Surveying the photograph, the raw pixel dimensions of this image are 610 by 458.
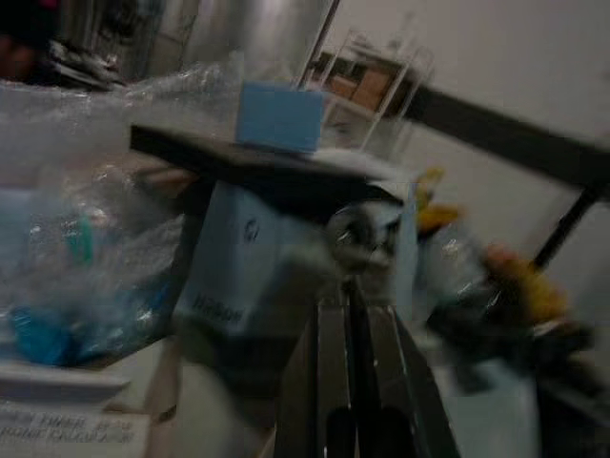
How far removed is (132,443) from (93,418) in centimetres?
1.7

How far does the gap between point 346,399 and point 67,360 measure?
16.3 centimetres

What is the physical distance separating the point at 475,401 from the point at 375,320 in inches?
7.43

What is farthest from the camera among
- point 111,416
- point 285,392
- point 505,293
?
point 505,293

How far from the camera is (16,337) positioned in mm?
173

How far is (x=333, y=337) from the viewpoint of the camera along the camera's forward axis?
8.1cm

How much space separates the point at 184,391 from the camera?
16.8 cm

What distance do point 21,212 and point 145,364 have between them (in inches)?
4.77

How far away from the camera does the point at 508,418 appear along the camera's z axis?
230mm

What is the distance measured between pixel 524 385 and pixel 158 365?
226 mm

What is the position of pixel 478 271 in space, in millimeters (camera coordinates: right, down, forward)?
(122, 27, 274)

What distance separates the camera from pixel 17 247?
0.666 ft

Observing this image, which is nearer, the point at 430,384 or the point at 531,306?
the point at 430,384

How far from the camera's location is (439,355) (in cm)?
24.2

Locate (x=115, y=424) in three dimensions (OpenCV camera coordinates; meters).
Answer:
(-0.070, 0.069, 0.141)

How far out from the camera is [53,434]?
0.130 metres

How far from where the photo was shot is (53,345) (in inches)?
6.98

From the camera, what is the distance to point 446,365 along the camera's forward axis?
9.41 inches

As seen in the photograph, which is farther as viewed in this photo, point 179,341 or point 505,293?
point 505,293

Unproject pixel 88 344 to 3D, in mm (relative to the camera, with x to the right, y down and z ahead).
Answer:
(-106, 54, 187)

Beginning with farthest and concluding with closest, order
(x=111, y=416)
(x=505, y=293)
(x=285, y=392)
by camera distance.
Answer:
(x=505, y=293) > (x=111, y=416) > (x=285, y=392)

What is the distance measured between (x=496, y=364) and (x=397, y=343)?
0.216 m

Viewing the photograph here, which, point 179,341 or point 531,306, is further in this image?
point 531,306
